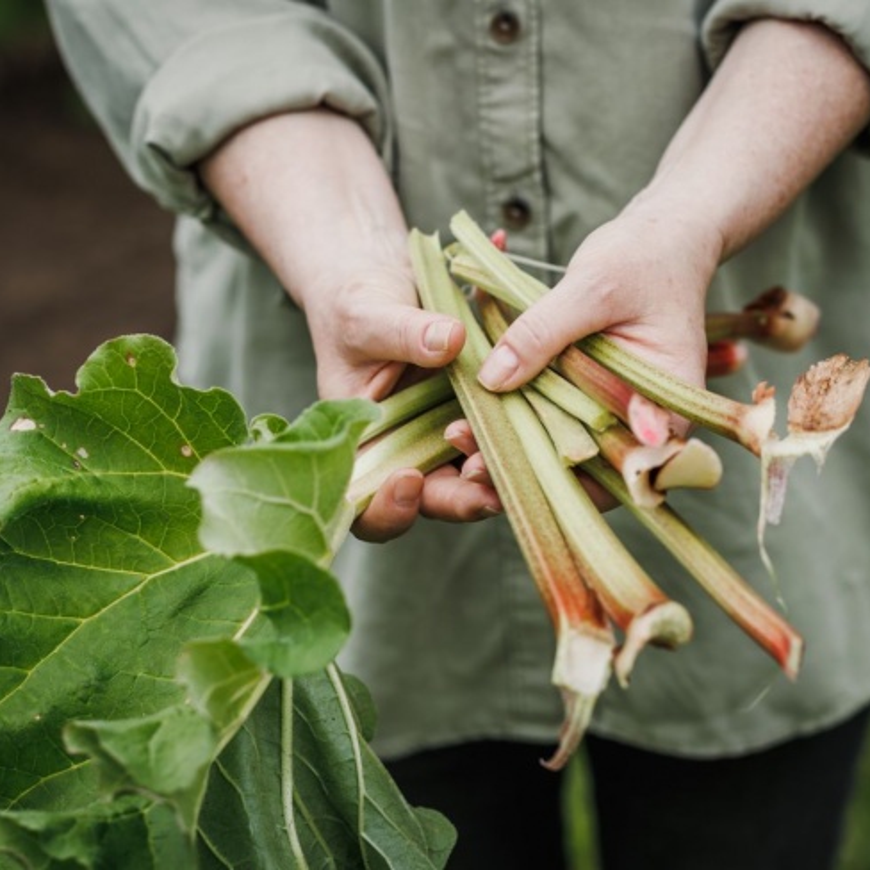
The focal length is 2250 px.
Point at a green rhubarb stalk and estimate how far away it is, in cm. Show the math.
Location: (526, 521)
Edges: (414, 232), (580, 740)
Span in the image = √((580 - 414)² + (740 - 232)²) = 534 px
Real span ≈ 25.0 cm
Depth = focal length · real span / span in the image = 2250 · 25.0 / 534 = 105.3 cm
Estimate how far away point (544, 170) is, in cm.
126.6
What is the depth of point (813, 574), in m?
1.343
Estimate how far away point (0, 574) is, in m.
1.056
